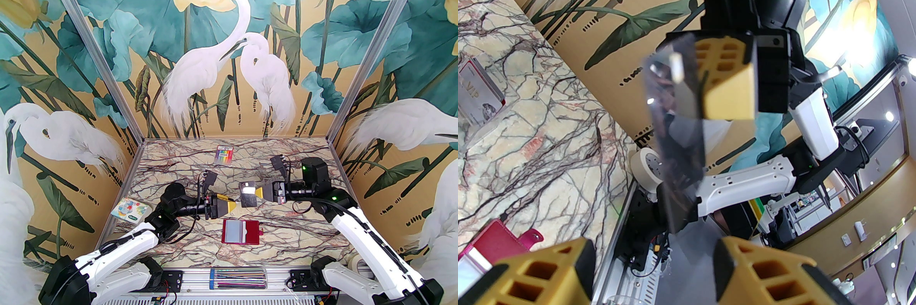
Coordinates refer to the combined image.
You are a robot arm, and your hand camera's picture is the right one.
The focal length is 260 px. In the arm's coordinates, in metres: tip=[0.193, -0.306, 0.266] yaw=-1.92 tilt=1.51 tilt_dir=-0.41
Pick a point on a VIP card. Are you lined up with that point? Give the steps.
VIP card: at (475, 94)
Spot straight below the gripper: (479, 298)
Gap right in the picture: about -0.134 m
Gap up in the picture: about 0.227 m
Picture right, in the arm's axes = (cos(yaw), sin(yaw)) = (cos(-1.92), sin(-1.92)) = (-0.342, -0.940)
Picture up, in the arm's axes = (-sin(yaw), cos(yaw)) = (0.940, -0.342)
Move = gap right * picture right + gap up * picture up = -0.134 * (-0.342, -0.940) + 0.227 * (0.940, -0.342) = (0.259, 0.048) m
Target = tip + move = (0.193, -0.306) + (0.259, 0.048) = (0.452, -0.258) m
Distance to move = sqrt(0.259^2 + 0.048^2) = 0.263 m
Lined up (within 0.02 m)? 0.263 >= 0.02, so no
